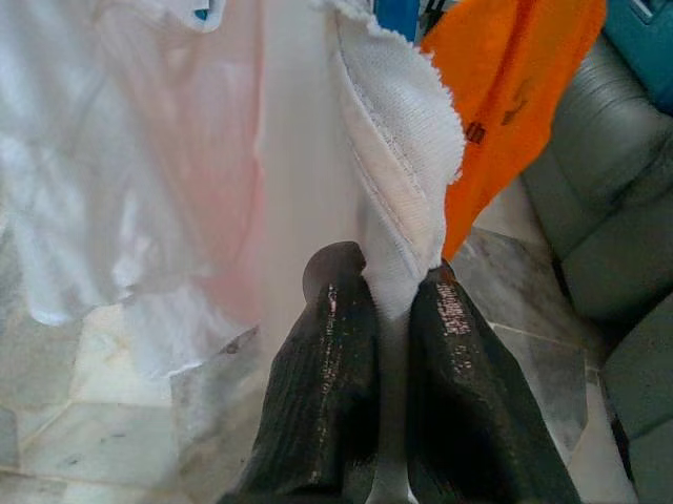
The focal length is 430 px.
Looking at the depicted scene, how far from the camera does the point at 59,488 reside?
2.163 feet

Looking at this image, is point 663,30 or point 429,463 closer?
point 429,463

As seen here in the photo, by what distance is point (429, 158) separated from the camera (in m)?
0.07

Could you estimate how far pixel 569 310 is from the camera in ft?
3.35

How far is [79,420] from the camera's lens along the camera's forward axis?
28.29 inches

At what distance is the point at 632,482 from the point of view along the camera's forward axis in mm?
808

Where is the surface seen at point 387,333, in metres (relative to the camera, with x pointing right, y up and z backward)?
(0.009, -0.014, -0.070)

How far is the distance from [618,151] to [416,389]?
0.98m

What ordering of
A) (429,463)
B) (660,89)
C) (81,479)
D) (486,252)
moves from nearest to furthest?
(429,463), (81,479), (660,89), (486,252)

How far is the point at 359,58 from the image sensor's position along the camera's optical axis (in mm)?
66

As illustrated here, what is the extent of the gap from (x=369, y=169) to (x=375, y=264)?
1.5cm

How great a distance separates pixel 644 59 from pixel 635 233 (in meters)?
0.36

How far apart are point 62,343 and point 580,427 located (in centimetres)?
103.0

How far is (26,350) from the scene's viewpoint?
777 mm

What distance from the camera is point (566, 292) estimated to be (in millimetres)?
1048

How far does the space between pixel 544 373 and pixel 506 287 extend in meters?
0.22

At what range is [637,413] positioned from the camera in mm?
795

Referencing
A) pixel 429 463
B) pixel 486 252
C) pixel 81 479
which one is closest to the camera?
pixel 429 463

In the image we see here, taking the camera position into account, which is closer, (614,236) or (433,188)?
(433,188)

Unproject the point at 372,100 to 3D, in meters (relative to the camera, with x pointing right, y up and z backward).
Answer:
(0.006, 0.023, -0.066)

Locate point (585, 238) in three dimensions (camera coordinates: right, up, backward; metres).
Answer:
(0.571, 0.019, -0.966)

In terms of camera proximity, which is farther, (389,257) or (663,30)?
(663,30)

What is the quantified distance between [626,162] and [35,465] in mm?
1188
